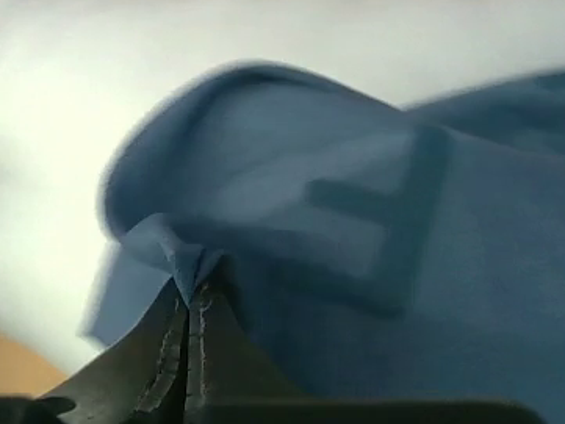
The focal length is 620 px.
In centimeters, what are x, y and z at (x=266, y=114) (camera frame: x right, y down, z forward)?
(-0.5, -3.1, 20.0)

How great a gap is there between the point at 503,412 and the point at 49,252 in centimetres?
33.5

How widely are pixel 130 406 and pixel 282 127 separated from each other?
13.8 centimetres

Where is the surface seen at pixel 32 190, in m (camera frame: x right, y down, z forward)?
(-0.146, -0.013, 0.348)

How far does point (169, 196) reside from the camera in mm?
188

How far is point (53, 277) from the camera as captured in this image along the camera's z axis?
0.337m

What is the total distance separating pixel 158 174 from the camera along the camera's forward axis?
0.620 feet

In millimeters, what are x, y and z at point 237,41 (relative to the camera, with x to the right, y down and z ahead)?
(-23, -86, 310)

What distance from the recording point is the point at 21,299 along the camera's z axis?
35.7 centimetres

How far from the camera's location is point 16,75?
0.365 metres

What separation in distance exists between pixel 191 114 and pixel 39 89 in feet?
0.644

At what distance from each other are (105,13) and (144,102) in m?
0.088

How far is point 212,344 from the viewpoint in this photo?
0.097 meters

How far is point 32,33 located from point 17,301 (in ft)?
0.548

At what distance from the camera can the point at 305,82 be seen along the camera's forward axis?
207mm

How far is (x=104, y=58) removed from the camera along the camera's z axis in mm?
337

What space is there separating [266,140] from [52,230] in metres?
0.189

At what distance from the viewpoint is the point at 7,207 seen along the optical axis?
1.180 ft
